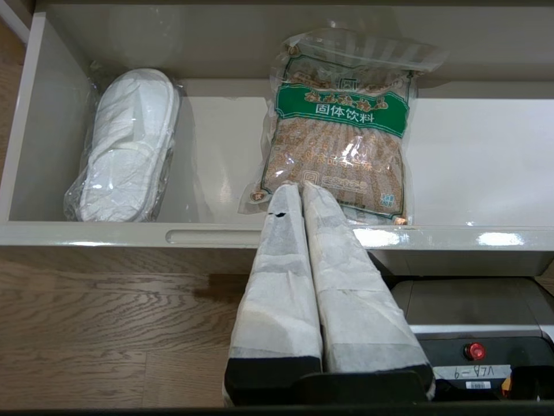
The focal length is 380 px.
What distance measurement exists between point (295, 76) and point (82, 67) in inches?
11.91

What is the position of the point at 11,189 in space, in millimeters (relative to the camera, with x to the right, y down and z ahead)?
(-285, -20, 396)

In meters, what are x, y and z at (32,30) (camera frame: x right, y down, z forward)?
(-0.289, -0.208, 0.436)

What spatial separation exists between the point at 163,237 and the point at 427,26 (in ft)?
1.36

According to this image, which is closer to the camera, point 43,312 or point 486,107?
point 486,107

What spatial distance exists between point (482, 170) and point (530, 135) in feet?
0.32

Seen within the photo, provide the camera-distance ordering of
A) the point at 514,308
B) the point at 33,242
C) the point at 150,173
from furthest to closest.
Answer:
1. the point at 514,308
2. the point at 150,173
3. the point at 33,242

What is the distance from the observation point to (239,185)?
21.75 inches

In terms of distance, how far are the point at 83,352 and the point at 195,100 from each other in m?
0.64

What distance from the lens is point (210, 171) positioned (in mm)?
557

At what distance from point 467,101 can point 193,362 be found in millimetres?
749

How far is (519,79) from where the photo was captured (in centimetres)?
59.8

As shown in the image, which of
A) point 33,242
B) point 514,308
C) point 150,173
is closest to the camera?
point 33,242

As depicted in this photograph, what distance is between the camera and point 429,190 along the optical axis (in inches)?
22.03

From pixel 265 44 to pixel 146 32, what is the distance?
0.16m

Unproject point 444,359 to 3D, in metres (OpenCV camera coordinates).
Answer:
(0.277, 0.252, 0.630)

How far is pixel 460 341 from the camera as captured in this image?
63.7 centimetres

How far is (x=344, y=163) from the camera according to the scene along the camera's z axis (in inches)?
20.15

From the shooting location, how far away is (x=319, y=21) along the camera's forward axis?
1.544ft

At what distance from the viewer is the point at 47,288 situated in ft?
2.88

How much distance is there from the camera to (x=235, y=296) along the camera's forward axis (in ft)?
2.90

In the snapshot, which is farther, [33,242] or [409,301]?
[409,301]
